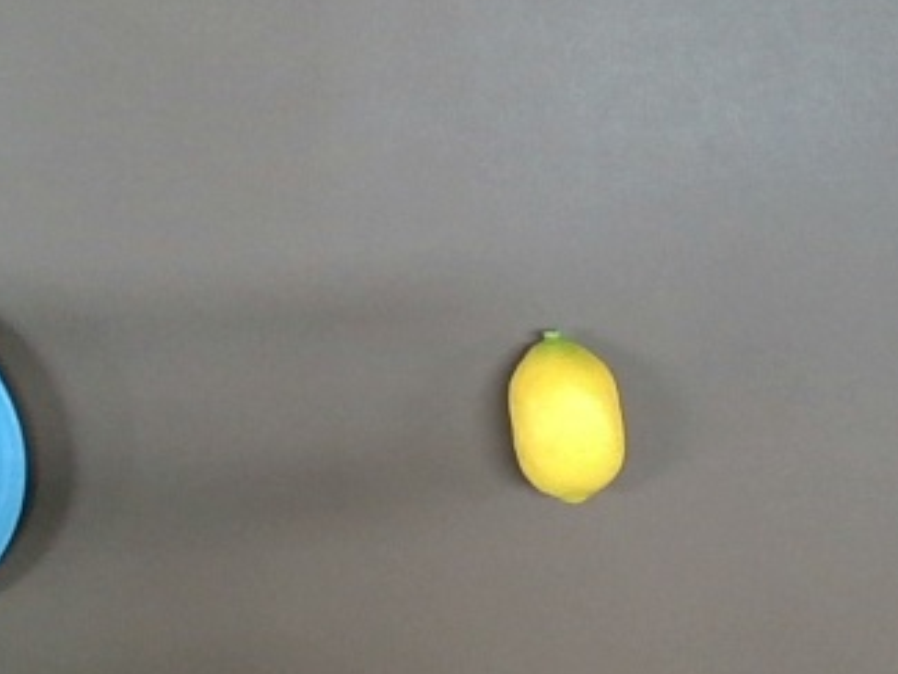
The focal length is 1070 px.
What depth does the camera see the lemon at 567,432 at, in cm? 54.5 centimetres
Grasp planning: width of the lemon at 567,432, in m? 0.056 metres
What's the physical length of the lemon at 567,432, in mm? 91 millimetres
